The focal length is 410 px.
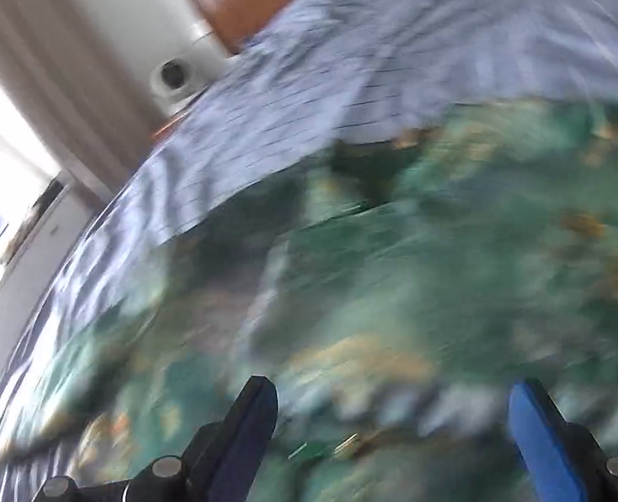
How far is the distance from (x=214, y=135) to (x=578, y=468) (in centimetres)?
87.9

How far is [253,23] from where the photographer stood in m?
1.636

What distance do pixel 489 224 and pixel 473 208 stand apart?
0.061 ft

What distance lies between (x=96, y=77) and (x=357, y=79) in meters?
1.876

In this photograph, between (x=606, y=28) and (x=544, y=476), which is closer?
(x=544, y=476)

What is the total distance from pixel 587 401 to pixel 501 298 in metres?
0.065

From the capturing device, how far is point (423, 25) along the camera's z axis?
70.1cm

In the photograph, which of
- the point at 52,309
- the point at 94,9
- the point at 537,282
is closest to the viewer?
the point at 537,282

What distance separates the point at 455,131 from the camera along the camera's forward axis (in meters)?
0.308

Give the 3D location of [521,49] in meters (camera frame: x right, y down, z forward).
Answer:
(0.252, -0.261, 0.424)

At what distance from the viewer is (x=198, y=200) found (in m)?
0.615

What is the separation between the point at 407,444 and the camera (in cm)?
16.0

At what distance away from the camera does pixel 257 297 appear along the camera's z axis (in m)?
0.315

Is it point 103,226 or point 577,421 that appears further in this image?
point 103,226

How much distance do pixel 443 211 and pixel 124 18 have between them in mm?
2308

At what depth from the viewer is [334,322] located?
216 millimetres

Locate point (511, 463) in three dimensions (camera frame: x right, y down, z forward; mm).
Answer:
(76, 83, 130)

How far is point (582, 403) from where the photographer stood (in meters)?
0.113

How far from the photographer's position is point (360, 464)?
16.9cm

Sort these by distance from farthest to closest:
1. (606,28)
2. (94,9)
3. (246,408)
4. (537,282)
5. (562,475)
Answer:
(94,9) > (606,28) > (537,282) > (246,408) > (562,475)

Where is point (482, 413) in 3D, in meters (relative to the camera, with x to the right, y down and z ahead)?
(0.065, 0.063, 0.140)

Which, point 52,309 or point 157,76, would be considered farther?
point 157,76

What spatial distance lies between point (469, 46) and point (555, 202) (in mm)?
444
